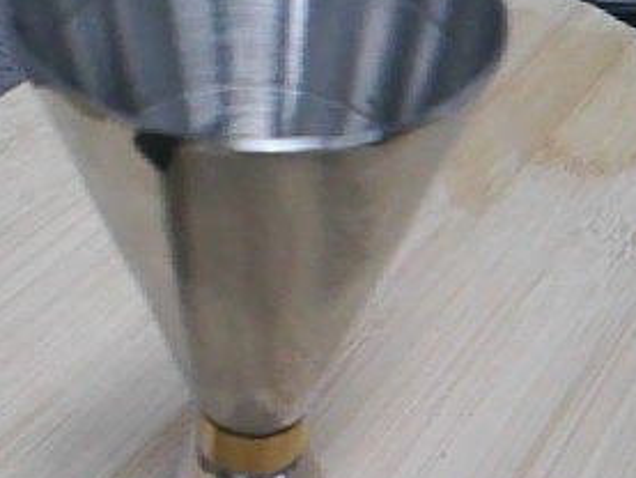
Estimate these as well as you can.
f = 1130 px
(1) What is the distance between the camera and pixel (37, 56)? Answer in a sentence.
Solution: It's 10 centimetres away.
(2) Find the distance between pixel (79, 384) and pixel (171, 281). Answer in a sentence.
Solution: It comes to 12 centimetres.
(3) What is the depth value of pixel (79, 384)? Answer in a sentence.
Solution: The camera is 22 centimetres from pixel (79, 384).
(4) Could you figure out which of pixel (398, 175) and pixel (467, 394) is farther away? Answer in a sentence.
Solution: Pixel (467, 394) is more distant.
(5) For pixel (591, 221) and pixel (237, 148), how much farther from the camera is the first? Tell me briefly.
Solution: About 17 centimetres.
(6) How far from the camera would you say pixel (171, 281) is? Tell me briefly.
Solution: 11 centimetres.
